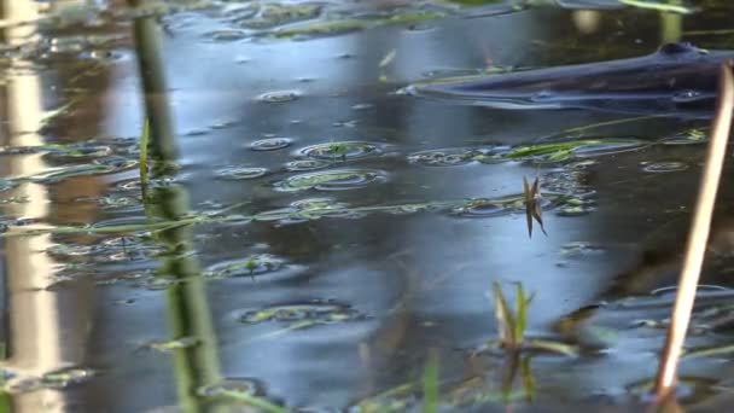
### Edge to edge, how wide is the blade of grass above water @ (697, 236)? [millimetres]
9 mm

